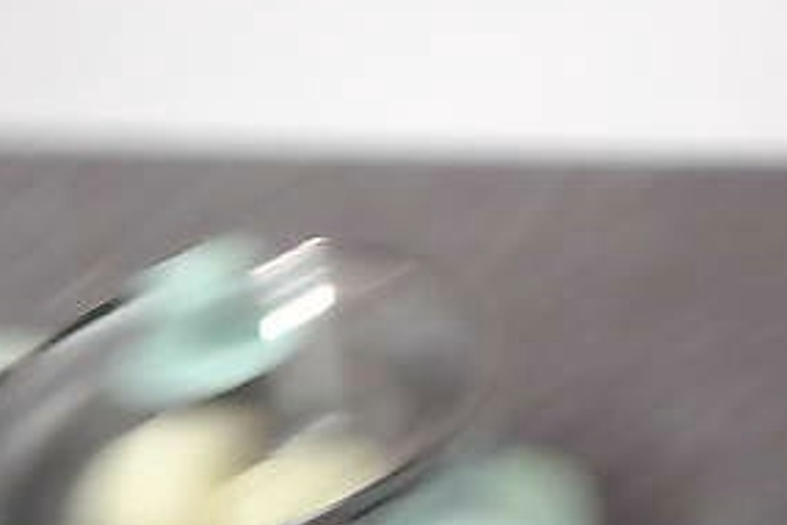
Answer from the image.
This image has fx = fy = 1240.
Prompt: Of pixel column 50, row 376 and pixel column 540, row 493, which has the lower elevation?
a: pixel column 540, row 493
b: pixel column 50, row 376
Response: a

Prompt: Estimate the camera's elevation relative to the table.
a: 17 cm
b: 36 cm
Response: b

